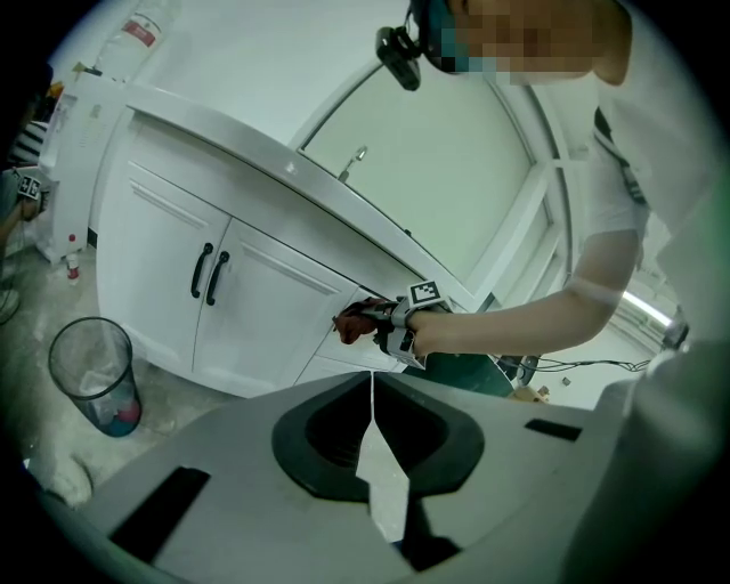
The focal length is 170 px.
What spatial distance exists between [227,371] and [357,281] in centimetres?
43.7

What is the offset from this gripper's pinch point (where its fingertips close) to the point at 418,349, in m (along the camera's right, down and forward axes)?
(0.084, 0.056, 0.190)

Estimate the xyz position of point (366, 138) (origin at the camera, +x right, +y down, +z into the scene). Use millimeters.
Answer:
(-6, -804, 737)

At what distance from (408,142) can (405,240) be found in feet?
2.981

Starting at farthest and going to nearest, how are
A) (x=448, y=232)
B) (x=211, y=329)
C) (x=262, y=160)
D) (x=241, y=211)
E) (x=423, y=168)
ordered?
(x=448, y=232), (x=423, y=168), (x=211, y=329), (x=241, y=211), (x=262, y=160)

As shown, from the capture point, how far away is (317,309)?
0.380m

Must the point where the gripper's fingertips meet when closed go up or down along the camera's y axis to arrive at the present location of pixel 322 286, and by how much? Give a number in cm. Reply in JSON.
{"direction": "up", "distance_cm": 6.1}

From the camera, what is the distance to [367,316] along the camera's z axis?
15.47 inches

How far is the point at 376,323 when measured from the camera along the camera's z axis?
391mm

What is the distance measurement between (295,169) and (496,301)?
8.126 feet

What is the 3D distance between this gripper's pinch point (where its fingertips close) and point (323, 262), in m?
0.271

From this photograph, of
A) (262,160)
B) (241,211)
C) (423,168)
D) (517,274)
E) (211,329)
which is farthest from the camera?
(517,274)

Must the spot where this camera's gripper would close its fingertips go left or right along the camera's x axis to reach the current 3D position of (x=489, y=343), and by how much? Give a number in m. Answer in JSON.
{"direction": "right", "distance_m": 0.189}

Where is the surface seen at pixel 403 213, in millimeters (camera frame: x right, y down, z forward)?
(210, -457, 967)

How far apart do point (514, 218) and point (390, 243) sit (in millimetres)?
1687

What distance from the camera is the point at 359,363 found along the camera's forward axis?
0.508 meters

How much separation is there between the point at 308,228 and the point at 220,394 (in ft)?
2.231

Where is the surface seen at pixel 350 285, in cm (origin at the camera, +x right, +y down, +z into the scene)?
(-3.8, -1.0, 38.1)

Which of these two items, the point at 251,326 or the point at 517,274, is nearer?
the point at 251,326

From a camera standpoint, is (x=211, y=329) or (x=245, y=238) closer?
(x=245, y=238)

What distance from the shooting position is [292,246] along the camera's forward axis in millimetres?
305

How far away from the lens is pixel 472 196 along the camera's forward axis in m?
1.085

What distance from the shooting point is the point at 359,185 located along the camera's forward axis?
82.3 cm

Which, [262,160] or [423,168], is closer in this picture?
[262,160]

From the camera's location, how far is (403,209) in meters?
0.955

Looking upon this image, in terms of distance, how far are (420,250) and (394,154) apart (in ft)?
2.673

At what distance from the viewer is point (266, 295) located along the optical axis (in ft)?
1.073
